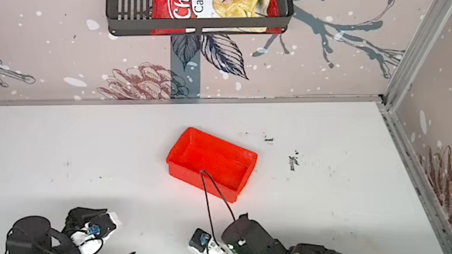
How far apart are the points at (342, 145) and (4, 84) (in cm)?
96.6
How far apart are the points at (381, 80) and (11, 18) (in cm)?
103.6
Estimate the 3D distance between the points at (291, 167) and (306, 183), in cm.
5.7
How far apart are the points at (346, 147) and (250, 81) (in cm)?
32.1
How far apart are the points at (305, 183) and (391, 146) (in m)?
0.279
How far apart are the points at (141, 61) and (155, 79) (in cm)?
7.1
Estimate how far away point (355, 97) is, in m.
1.276
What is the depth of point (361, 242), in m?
0.957
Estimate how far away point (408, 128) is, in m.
1.219
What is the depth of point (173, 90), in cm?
125.6
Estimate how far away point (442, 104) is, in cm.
123.6
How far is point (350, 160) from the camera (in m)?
1.105
